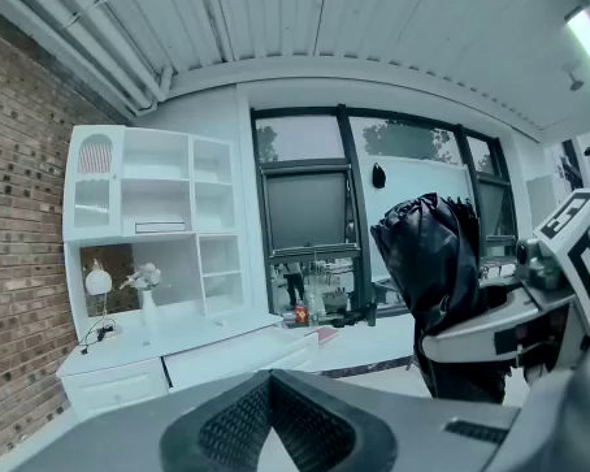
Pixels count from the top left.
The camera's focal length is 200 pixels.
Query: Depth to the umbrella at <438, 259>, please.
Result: 121 mm.
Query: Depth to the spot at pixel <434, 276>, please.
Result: 120 mm.
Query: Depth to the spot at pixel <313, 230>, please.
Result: 1829 mm.
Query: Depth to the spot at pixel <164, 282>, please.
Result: 1326 mm.
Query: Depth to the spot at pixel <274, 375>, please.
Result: 87 mm.
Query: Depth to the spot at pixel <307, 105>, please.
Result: 1930 mm.
